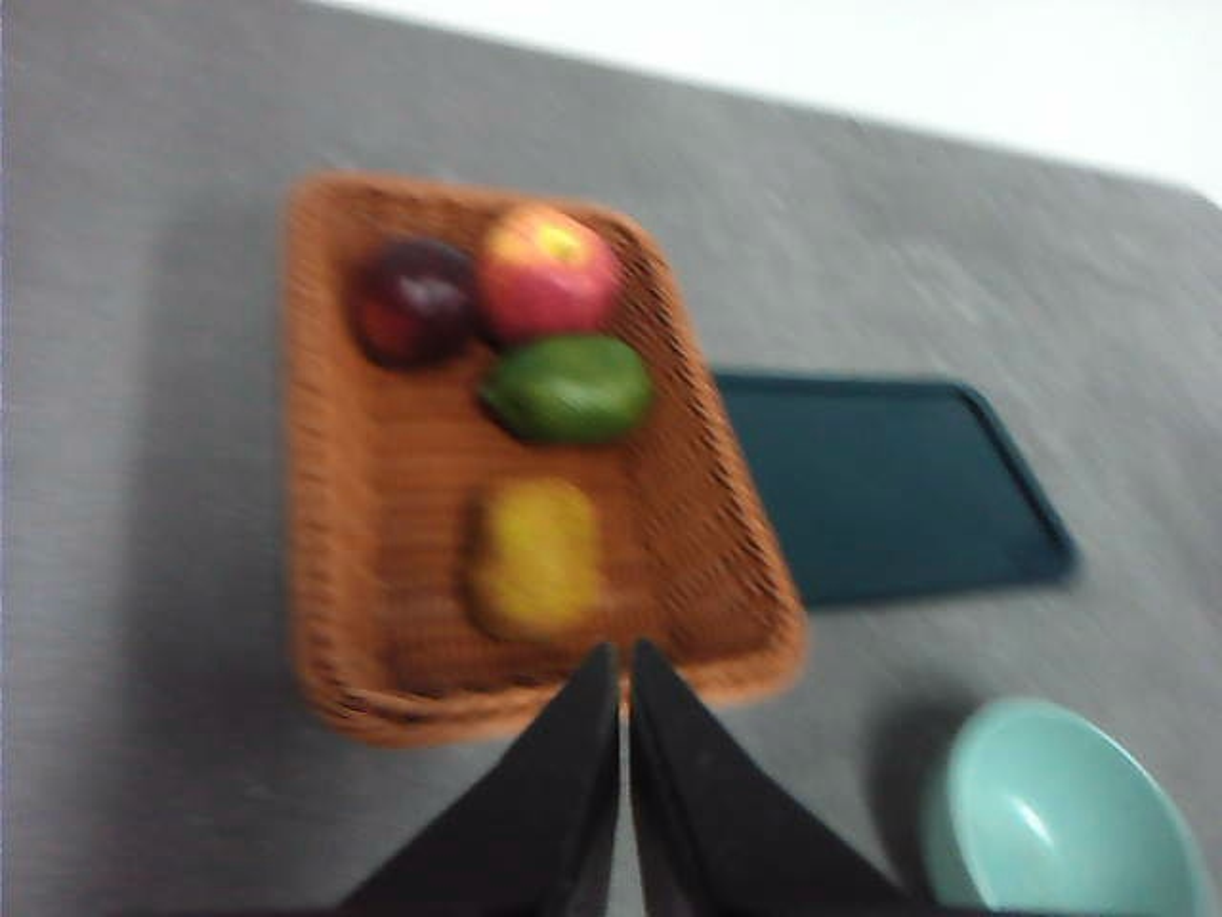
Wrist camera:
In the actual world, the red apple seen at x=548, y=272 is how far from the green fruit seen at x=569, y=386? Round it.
6 cm
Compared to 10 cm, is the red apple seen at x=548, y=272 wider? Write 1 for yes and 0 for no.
0
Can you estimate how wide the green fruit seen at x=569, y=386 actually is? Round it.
5 cm
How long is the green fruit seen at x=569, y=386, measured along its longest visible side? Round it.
8 cm
